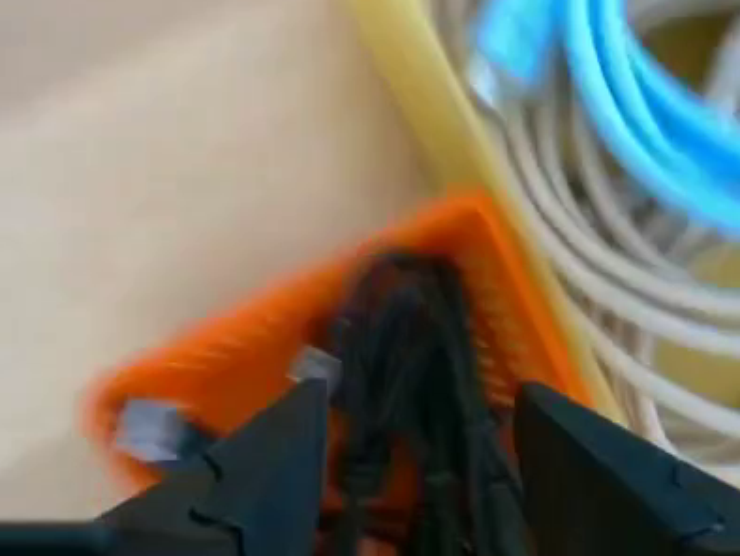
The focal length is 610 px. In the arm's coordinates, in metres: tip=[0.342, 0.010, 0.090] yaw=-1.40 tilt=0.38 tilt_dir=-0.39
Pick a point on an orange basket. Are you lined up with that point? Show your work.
Orange basket: at (258, 350)
Going straight down, the gripper lands at: (354, 363)
Gap right in the image ≈ -0.026 m
Gap up in the image ≈ 0.003 m
Image right, in the arm's axes = (cos(yaw), sin(yaw)) = (cos(-1.40), sin(-1.40)) = (0.170, -0.985)
Image up, in the arm's axes = (-sin(yaw), cos(yaw)) = (0.985, 0.170)
Move = gap right × image right + gap up × image up = -0.026 × (0.170, -0.985) + 0.003 × (0.985, 0.170) = (-0.001, 0.026) m
New position = tip + move = (0.342, 0.010) + (-0.001, 0.026) = (0.341, 0.036) m
Distance to move = √((-0.001)² + 0.026²) = 0.026 m
Lined up (within 0.02 m)? 0.026 ≥ 0.02, so no
